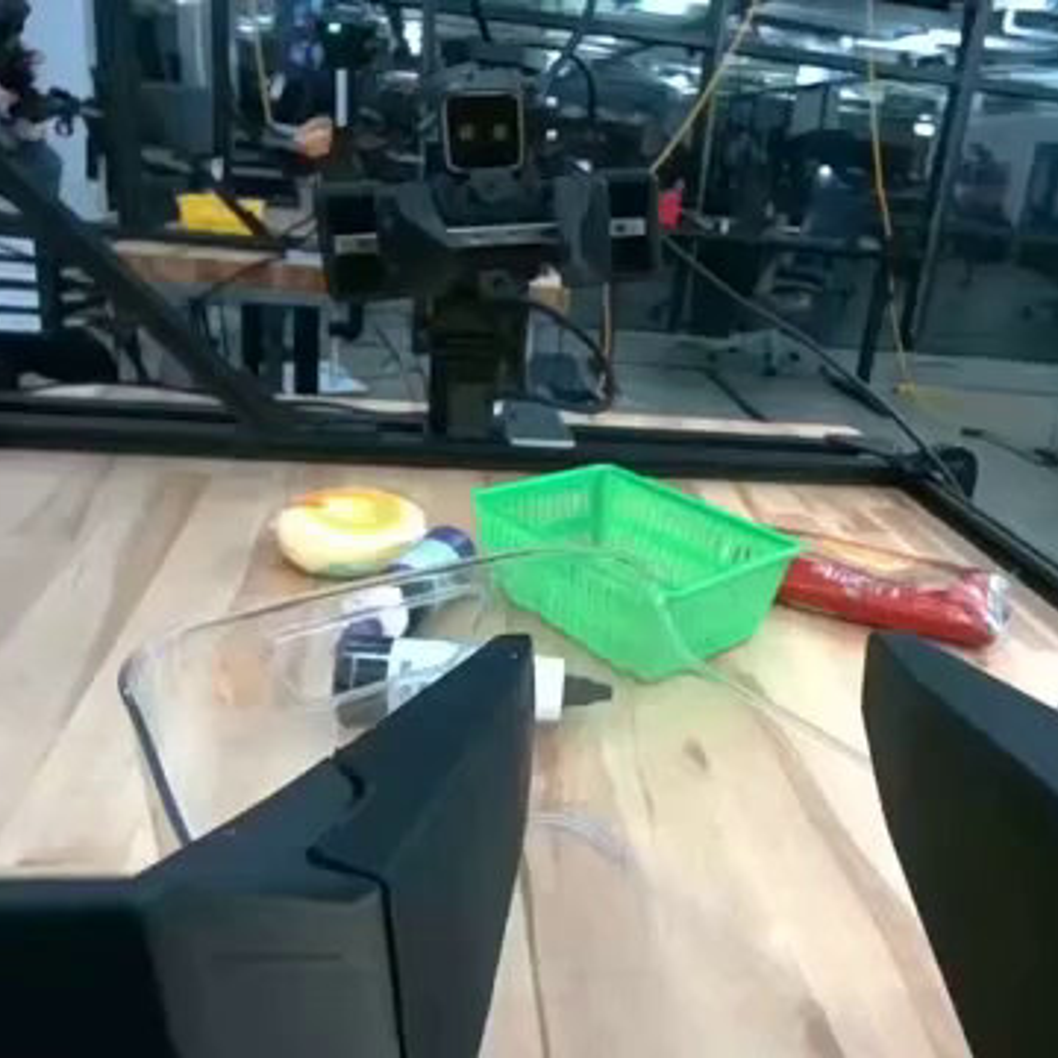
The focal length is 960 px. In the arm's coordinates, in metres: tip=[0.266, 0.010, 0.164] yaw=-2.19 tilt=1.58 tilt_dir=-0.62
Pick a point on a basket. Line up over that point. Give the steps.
Basket: pixel (665, 539)
Going straight down, the gripper lands: below the image
Offset right in the image ~ 0.019 m
Offset up in the image ~ 0.423 m
Image right, in the arm's axes = (cos(yaw), sin(yaw)) = (cos(-2.19), sin(-2.19)) = (-0.580, -0.814)
Image up, in the arm's axes = (-sin(yaw), cos(yaw)) = (0.814, -0.580)
Move = offset right * image right + offset up * image up = 0.019 * (-0.580, -0.814) + 0.423 * (0.814, -0.580) = (0.333, -0.261) m
Goal = tip + move = (0.266, 0.010) + (0.333, -0.261) = (0.599, -0.251) m
Length of the move = sqrt(0.333**2 + (-0.261)**2) = 0.423 m
Lined up before the move (within 0.02 m)? 0.423 >= 0.02, so no
